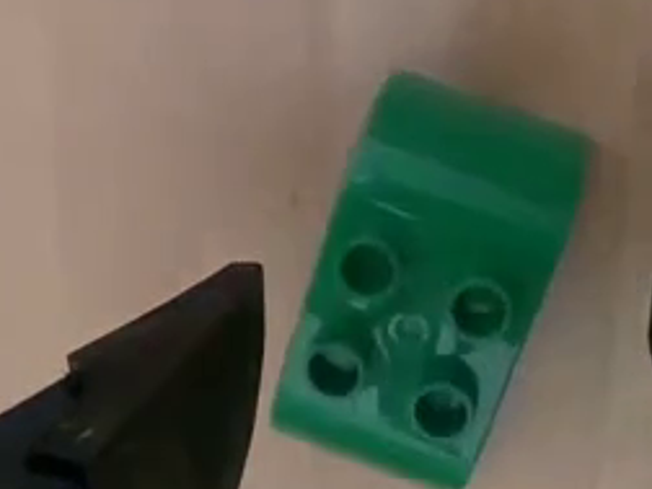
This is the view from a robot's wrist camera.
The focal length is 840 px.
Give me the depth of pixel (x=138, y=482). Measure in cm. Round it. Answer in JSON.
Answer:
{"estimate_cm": 7}
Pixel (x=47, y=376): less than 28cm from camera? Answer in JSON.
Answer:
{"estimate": true}
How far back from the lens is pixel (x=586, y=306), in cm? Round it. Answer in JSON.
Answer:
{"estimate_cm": 13}
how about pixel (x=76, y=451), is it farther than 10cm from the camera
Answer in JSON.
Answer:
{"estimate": false}
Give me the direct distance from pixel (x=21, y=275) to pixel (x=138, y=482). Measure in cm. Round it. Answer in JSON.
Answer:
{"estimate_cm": 9}
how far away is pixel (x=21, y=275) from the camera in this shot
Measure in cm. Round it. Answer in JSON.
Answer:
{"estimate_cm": 15}
